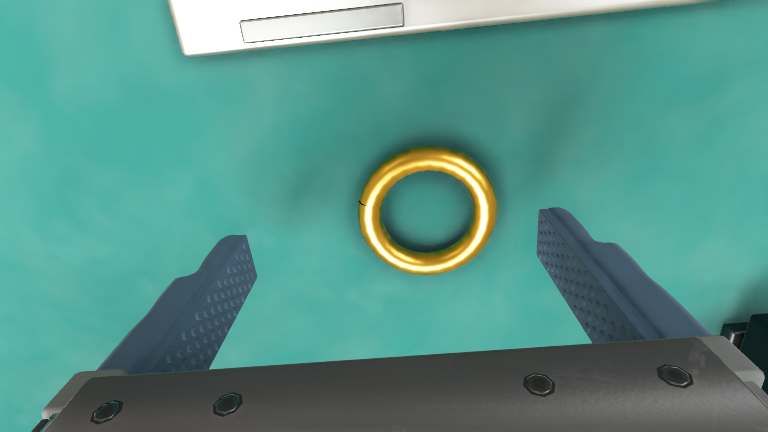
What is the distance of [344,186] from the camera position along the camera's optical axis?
0.19 meters

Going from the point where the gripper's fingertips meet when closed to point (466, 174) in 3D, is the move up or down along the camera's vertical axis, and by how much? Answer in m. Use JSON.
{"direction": "up", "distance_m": 0.028}

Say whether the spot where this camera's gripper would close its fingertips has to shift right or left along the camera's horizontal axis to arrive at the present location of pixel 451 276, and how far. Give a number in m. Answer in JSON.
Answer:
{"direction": "right", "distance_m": 0.030}

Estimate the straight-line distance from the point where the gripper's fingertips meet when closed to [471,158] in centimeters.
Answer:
4.9

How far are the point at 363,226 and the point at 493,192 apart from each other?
0.188ft

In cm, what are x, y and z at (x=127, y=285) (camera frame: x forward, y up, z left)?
(21.1, -3.5, 12.8)

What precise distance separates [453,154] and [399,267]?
0.06 meters

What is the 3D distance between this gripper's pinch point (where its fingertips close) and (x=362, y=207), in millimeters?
26

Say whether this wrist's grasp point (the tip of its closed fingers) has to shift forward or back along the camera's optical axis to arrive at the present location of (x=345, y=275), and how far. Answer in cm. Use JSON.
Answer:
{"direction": "forward", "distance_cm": 4.3}

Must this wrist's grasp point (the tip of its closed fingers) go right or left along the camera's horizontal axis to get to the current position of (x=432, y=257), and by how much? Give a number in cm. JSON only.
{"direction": "right", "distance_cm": 1.9}

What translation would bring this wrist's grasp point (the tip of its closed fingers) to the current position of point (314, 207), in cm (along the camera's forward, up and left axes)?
(2.8, 1.5, 3.5)

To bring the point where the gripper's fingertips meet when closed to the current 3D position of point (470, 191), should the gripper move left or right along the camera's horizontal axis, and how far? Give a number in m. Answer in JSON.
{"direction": "right", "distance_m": 0.033}

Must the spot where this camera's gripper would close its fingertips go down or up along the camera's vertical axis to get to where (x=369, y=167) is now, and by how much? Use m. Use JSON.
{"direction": "up", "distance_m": 0.032}

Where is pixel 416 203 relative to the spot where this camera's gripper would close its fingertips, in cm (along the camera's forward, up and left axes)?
(2.6, 1.7, -1.1)

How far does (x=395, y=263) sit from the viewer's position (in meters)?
0.19

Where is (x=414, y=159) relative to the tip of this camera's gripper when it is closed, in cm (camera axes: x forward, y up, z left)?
(0.7, 3.4, -0.9)

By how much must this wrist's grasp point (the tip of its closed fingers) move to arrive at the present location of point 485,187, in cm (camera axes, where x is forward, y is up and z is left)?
(1.2, 2.3, -3.9)

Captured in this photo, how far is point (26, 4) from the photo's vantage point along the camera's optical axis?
0.523 ft

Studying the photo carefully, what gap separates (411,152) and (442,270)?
5.7cm

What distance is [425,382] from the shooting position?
6.9cm
